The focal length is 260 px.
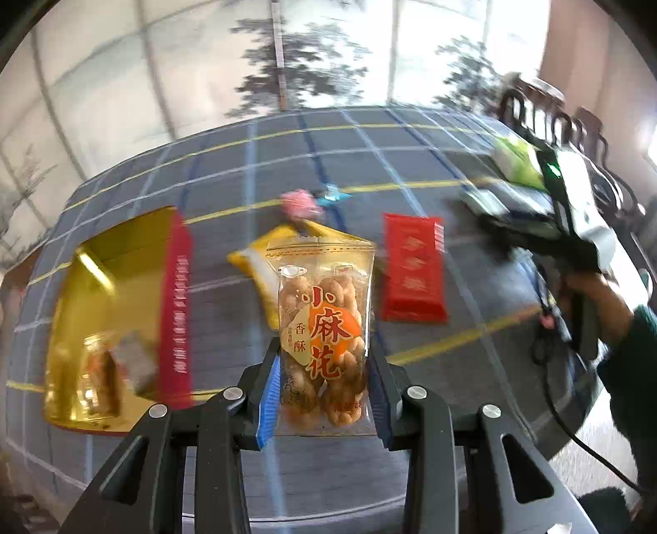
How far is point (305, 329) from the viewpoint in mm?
102

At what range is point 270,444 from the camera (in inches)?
6.01

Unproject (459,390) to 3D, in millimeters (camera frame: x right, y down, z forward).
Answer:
(107, 99, 172)

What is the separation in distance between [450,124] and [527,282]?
0.46 metres

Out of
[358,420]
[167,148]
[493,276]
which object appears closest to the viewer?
[358,420]

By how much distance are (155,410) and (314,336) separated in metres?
0.07

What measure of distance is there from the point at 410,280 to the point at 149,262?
0.959 ft

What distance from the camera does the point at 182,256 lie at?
0.23 metres

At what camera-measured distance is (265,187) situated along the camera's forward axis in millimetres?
333

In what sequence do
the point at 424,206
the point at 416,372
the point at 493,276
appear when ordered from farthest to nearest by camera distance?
the point at 424,206
the point at 493,276
the point at 416,372

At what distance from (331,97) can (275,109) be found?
237 mm

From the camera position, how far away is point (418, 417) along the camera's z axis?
0.213 ft

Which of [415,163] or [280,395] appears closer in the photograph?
[280,395]

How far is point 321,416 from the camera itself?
0.307ft

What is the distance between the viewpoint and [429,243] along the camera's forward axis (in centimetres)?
22.9

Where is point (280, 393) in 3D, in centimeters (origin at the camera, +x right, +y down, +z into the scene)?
(-2.0, 5.1, 9.4)

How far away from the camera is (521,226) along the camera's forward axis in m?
0.20

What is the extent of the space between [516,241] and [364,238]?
16.0 cm

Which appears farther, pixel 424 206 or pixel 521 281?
pixel 424 206

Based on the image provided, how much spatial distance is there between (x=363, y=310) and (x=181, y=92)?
3.584ft

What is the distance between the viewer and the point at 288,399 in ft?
0.31

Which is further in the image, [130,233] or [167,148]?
[167,148]

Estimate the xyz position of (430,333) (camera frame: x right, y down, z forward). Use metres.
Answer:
(0.089, 0.057, 0.206)
